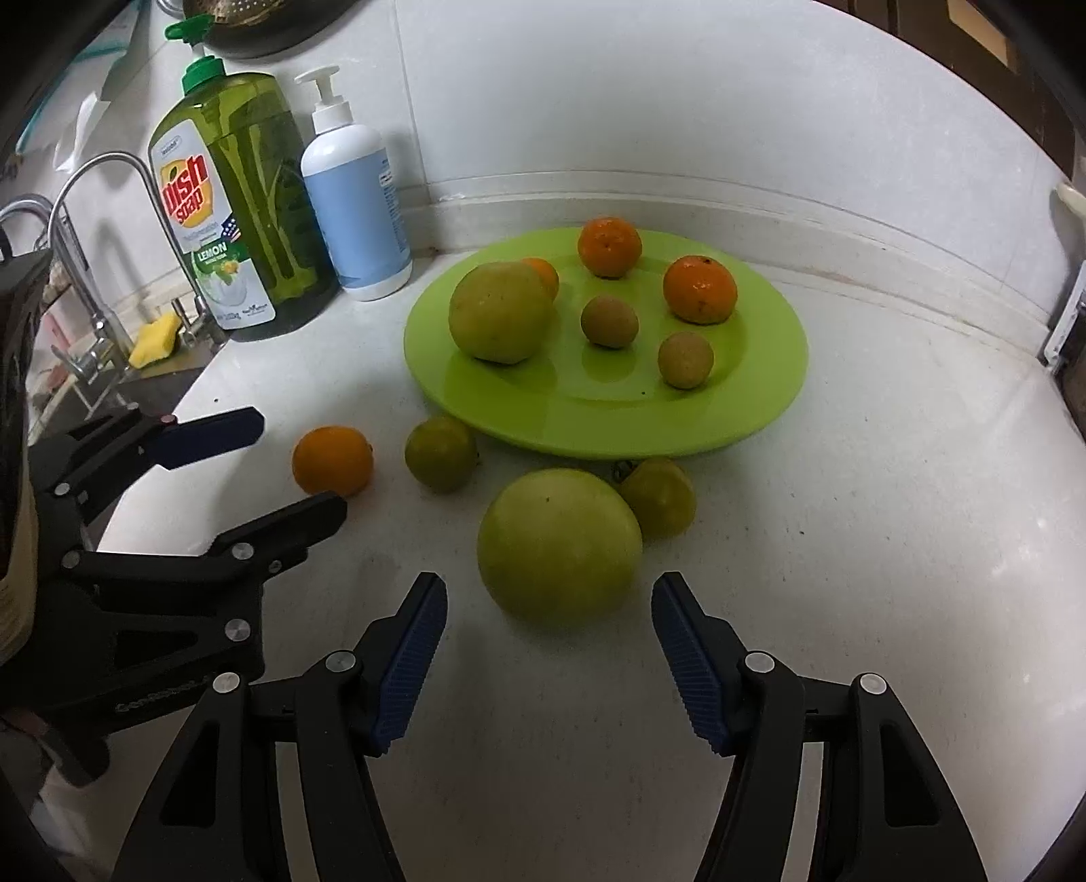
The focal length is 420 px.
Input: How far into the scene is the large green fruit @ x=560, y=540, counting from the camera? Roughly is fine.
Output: Looks like 11 centimeters.
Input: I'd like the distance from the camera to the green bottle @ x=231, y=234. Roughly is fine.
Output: Depth: 19 centimeters.
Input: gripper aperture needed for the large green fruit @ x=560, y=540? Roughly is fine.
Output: Maybe 5 centimeters.
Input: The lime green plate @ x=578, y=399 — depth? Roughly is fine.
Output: About 18 centimeters from the camera.
